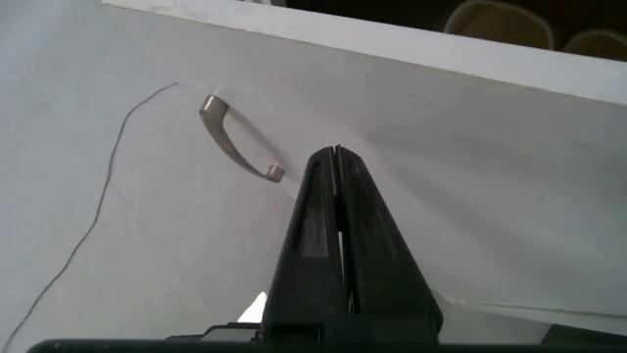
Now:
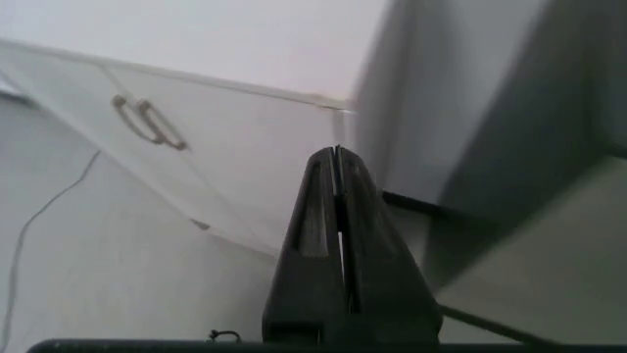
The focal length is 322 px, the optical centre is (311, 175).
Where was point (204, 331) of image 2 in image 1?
hidden
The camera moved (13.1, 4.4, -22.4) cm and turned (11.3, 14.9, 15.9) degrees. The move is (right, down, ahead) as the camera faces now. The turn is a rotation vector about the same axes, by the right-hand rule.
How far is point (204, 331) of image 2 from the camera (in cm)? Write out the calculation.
Match in image 1: hidden, so can't triangulate
Estimated depth ≈ 88.0 cm
